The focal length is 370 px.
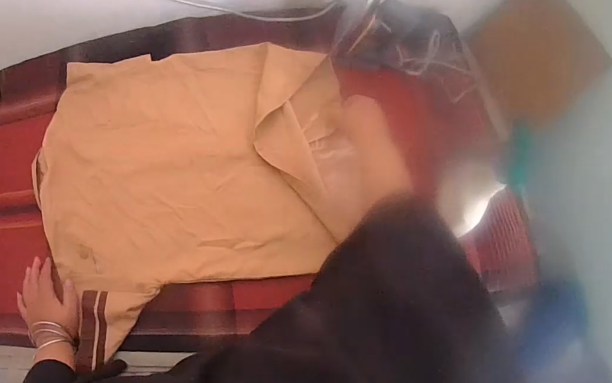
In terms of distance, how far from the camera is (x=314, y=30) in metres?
0.659

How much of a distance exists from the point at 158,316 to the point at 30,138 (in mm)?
423

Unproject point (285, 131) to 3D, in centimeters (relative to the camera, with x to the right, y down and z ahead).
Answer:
(-3.1, -9.5, 57.4)

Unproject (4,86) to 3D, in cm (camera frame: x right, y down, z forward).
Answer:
(-61.4, -25.4, 55.7)

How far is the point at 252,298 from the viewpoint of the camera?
1.642ft

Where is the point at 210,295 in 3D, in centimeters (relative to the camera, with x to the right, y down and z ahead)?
(-13.3, 14.8, 48.9)

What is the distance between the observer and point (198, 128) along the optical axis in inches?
21.86

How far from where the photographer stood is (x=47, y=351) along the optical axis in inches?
15.08

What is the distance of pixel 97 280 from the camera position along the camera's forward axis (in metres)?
0.459

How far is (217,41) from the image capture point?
622mm

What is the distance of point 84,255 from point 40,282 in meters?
0.090

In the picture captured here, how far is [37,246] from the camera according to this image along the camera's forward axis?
467 millimetres

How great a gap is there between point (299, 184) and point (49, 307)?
427 millimetres

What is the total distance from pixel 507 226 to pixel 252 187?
45.1cm

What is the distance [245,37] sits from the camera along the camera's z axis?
0.636 meters

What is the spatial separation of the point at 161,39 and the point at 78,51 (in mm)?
183

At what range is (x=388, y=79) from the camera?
24.97 inches

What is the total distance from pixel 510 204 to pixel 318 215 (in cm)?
37.2
